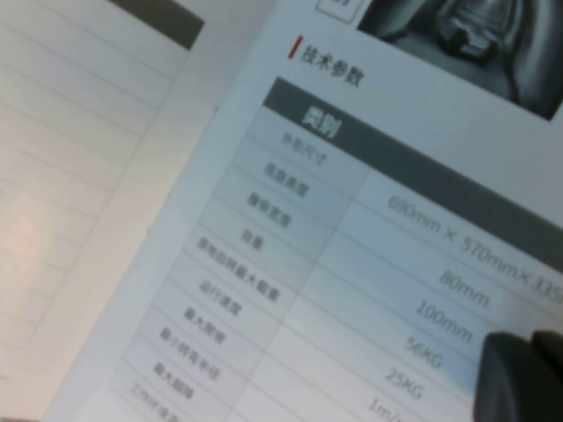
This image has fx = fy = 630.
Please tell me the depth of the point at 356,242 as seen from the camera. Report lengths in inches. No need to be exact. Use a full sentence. The point at 356,242 has a depth from the camera of 5 inches.
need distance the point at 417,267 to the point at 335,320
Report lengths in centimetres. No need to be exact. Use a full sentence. As the crow flies, the point at 417,267 to the point at 335,320 is 2 centimetres.
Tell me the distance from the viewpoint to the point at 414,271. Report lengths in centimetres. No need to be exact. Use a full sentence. The camera sees the point at 414,271 at a depth of 12 centimetres.
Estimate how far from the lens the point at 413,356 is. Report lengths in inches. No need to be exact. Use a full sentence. Seen from the camera, the point at 413,356 lies at a depth of 5 inches.
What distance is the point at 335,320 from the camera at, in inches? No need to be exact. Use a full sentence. The point at 335,320 lies at roughly 5 inches from the camera.
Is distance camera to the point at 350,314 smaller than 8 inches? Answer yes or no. yes
